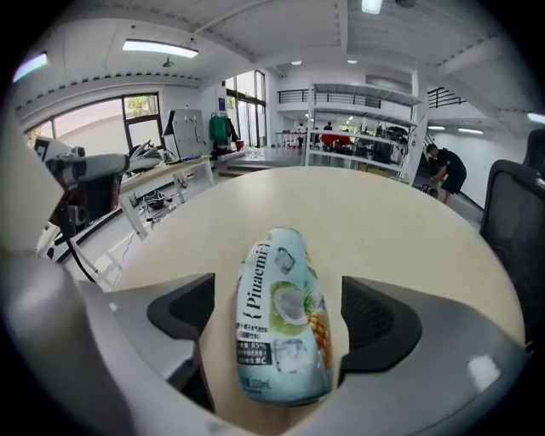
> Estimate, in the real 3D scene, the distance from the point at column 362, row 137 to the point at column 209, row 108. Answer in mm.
4212
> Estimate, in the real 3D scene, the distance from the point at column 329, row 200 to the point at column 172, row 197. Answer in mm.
2923
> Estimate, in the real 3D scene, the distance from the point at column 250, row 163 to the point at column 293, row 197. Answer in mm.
3434
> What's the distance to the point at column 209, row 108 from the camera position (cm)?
298.1
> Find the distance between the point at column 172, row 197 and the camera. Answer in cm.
215.8
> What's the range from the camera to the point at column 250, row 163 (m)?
3.383
